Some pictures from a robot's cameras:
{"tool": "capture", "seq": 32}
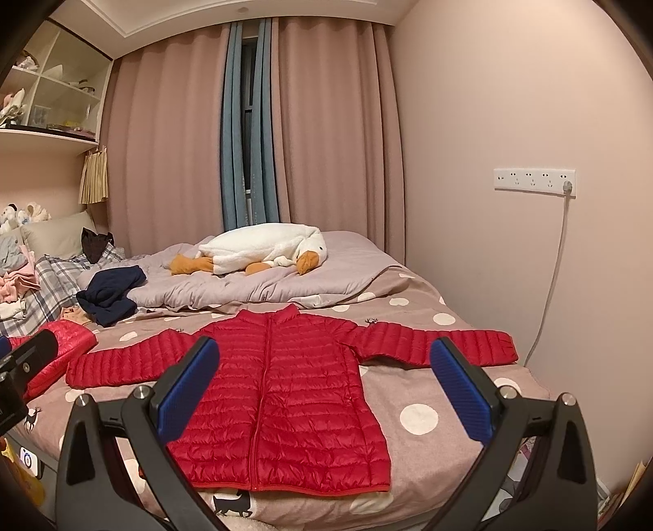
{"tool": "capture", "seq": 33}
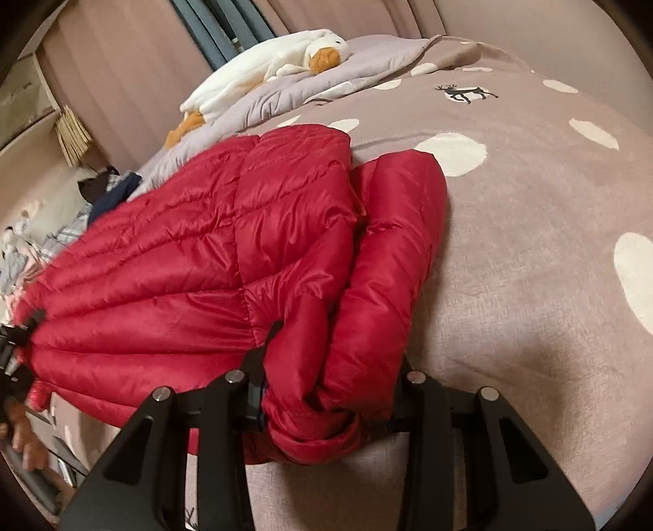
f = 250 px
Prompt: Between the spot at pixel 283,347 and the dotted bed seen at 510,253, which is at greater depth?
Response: The dotted bed seen at 510,253.

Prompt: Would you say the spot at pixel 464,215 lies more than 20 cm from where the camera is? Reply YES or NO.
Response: NO.

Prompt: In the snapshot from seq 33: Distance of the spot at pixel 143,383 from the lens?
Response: About 9.4 cm.

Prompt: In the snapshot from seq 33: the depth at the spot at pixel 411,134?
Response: About 21.9 cm.

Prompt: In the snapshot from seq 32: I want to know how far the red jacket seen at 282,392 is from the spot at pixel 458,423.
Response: About 32.5 cm.

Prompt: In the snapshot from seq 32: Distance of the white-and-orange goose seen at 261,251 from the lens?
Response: About 102.6 cm.

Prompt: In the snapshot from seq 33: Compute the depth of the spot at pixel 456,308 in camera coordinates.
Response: About 10.6 cm.

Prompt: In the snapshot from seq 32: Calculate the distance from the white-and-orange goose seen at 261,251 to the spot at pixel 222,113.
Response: About 112.6 cm.

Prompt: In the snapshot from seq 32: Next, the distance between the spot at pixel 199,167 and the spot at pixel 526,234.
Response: About 185.1 cm.

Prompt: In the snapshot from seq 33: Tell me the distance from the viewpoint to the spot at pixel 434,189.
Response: About 11.5 cm.

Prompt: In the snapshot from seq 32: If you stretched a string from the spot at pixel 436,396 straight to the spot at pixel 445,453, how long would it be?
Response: About 13.5 cm.

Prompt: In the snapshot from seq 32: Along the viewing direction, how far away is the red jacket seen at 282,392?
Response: About 42.0 cm.

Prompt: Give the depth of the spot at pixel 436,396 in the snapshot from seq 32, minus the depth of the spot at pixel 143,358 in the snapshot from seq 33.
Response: 29.5 cm.

